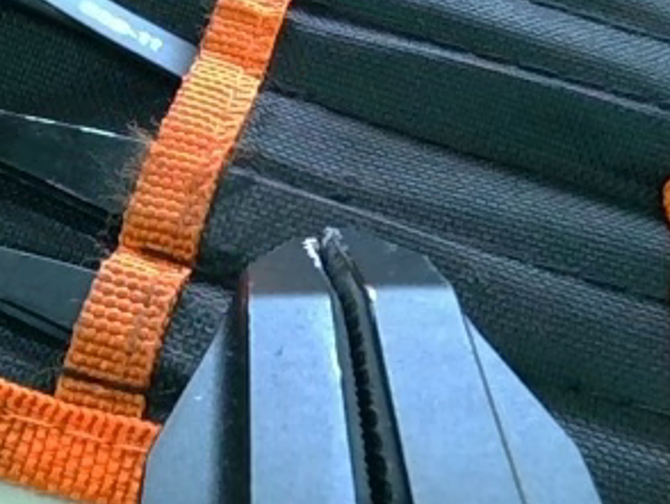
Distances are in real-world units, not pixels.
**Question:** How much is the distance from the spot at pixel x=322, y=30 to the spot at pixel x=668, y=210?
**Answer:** 5.1 cm

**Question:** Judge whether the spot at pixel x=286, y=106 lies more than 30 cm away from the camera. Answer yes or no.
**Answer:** no

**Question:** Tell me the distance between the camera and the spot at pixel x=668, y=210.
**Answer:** 12.0 cm

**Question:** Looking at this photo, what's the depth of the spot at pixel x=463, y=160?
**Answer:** 11.9 cm

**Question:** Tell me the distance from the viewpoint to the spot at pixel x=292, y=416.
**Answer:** 6.3 cm

